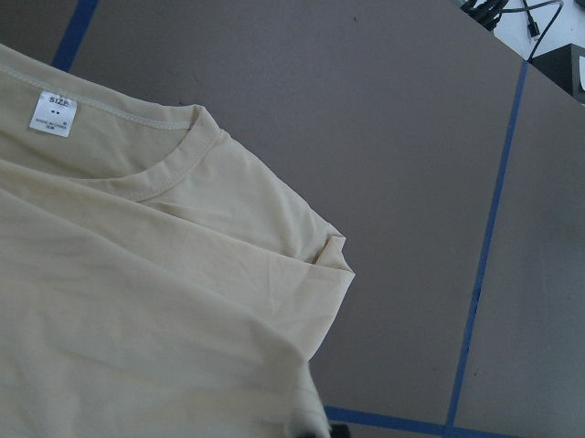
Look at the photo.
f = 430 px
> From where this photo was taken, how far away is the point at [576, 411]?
Around 19.4 in.
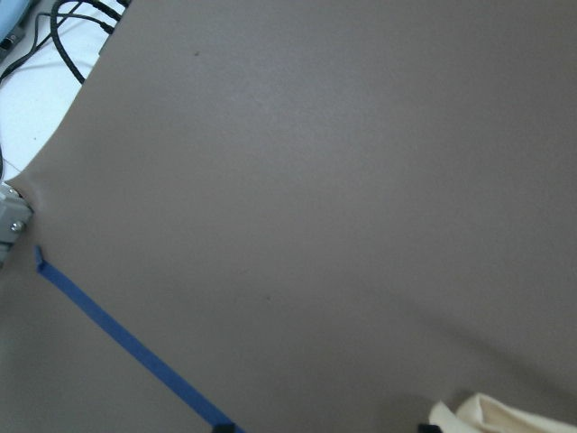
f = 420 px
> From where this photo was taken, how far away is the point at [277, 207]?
Around 10.0 in.
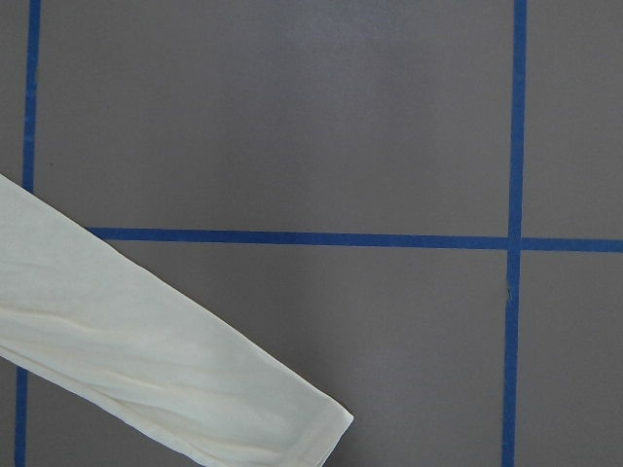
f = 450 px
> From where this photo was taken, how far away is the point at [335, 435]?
Around 14.1 in.
